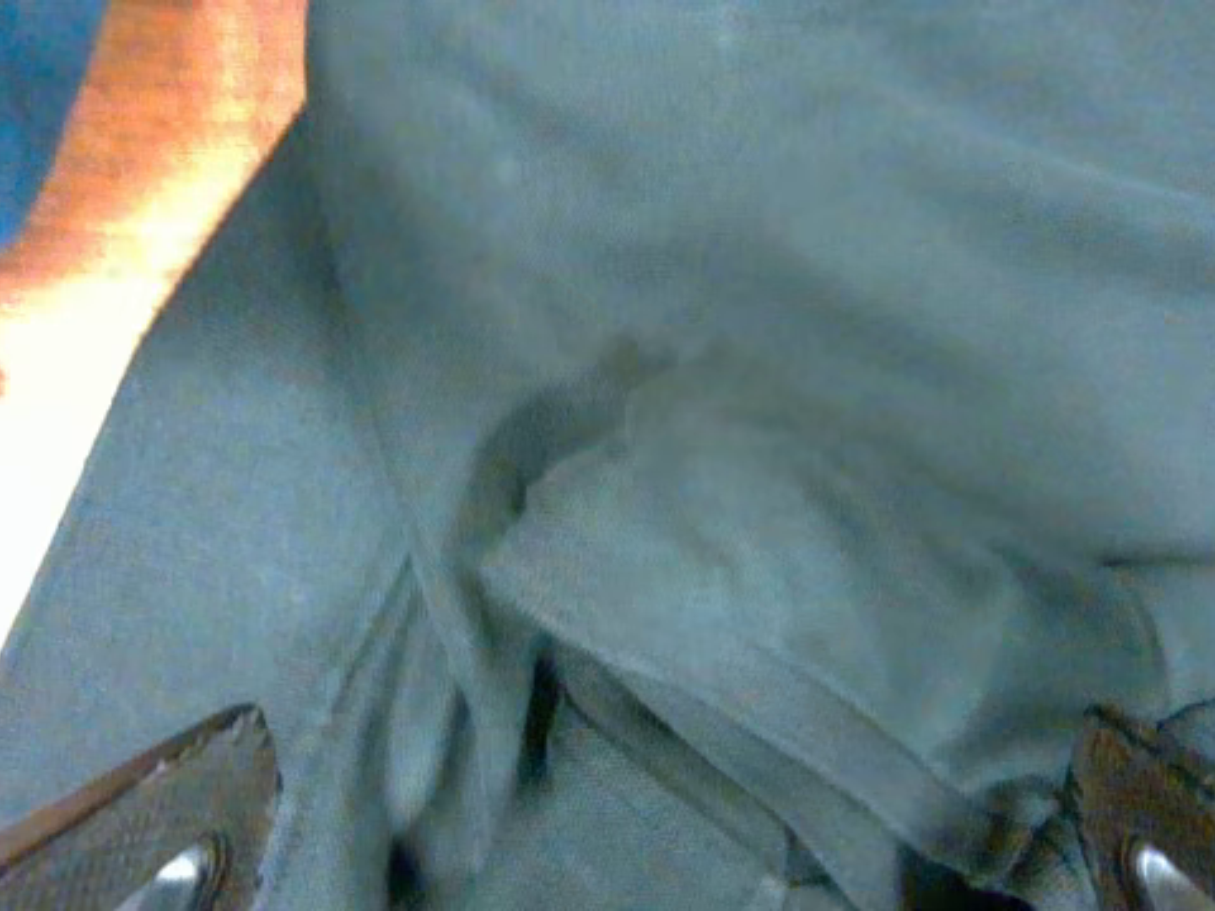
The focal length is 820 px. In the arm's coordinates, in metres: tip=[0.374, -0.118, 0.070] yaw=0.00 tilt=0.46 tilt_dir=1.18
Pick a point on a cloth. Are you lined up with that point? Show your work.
Cloth: at (806, 388)
Where the gripper would land: (604, 606)
Error right in the image ≈ 0.044 m
Error up in the image ≈ 0.046 m
Image right, in the arm's axes = (cos(yaw), sin(yaw)) = (cos(0.00), sin(0.00)) = (1.000, 0.000)
Image up, in the arm's axes = (-sin(yaw), cos(yaw)) = (0.000, 1.000)
Move = error right × image right + error up × image up = 0.044 × (1.000, 0.000) + 0.046 × (0.000, 1.000) = (0.044, 0.046) m
Target = tip + move = (0.374, -0.118) + (0.044, 0.046) = (0.418, -0.072) m
Length of the move = √(0.044² + 0.046²) = 0.064 m
Lined up (within 0.02 m)? 0.064 ≥ 0.02, so no
